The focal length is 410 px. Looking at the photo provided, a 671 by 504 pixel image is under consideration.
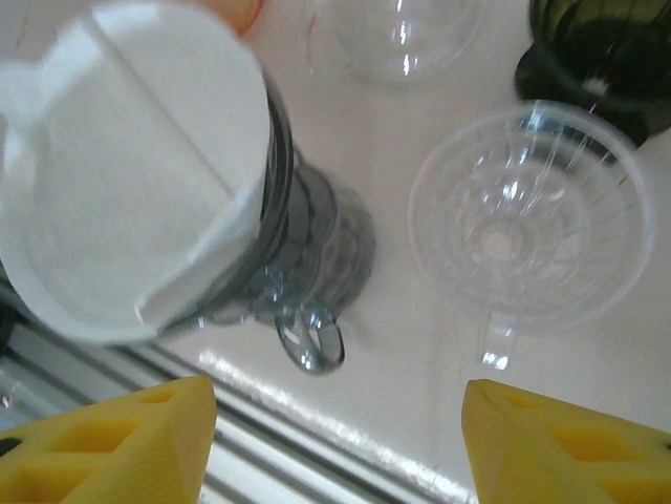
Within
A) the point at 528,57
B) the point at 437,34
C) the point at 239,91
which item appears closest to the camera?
the point at 239,91

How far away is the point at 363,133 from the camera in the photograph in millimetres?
297

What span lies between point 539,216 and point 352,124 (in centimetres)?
14.2

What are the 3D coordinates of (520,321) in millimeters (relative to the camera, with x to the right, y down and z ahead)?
(88, 33, 192)

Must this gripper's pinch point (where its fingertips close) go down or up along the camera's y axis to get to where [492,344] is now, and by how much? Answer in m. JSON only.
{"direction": "down", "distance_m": 0.024}

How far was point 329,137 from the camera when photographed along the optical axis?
303 mm

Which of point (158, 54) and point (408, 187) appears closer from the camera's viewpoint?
point (158, 54)

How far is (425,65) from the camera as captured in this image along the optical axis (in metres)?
0.292

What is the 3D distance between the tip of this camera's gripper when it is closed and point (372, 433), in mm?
195

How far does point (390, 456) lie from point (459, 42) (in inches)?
11.19

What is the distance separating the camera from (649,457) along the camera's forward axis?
6.0 centimetres

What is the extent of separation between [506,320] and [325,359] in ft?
0.312

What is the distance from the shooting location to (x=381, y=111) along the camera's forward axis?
296mm

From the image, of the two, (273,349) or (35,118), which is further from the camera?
(273,349)

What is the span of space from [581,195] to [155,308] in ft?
0.657

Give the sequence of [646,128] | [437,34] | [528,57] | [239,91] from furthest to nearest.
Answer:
[437,34] → [528,57] → [646,128] → [239,91]

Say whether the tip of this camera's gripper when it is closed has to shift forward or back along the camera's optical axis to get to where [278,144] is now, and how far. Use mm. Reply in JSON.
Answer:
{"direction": "forward", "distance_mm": 24}

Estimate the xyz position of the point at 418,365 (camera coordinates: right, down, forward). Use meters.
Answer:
(0.055, 0.073, 0.266)

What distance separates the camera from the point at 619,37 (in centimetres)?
23.9

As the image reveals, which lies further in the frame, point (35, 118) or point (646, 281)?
point (646, 281)

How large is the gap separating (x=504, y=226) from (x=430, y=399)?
120mm

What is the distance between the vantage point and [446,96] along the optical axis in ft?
0.937

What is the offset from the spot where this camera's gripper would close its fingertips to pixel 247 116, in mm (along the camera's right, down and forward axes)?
(-27, -74, 28)

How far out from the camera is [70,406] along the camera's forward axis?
0.332 meters

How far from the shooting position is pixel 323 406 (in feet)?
0.913

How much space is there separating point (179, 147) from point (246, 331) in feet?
0.605

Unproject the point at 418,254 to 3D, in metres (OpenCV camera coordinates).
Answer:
(0.042, 0.001, 0.201)
